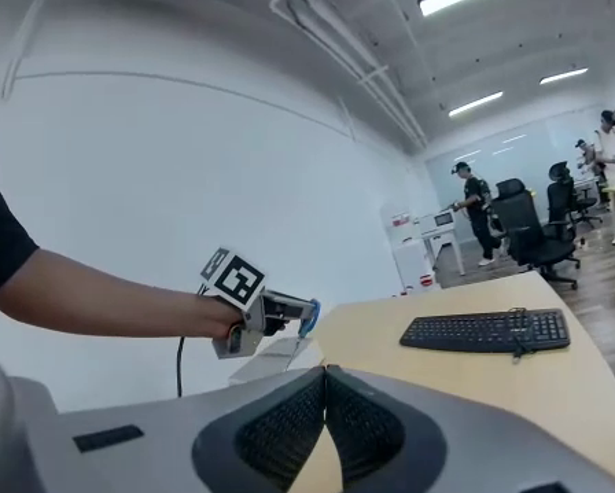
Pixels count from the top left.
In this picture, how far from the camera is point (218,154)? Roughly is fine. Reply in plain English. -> Looking through the camera, point (218,154) is about 35 inches away.
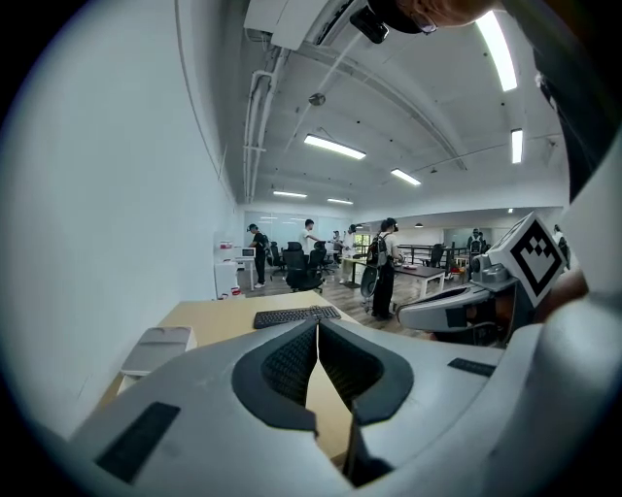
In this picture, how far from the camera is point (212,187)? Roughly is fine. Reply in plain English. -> Looking through the camera, point (212,187) is about 62 inches away.
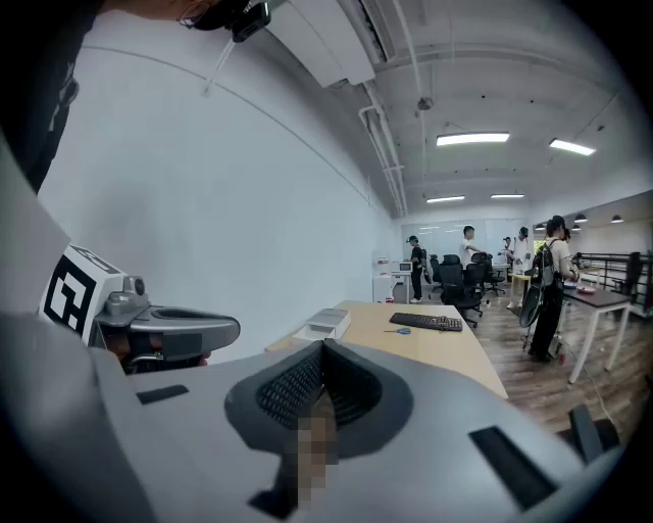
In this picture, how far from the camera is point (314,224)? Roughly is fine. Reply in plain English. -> Looking through the camera, point (314,224) is about 44 inches away.
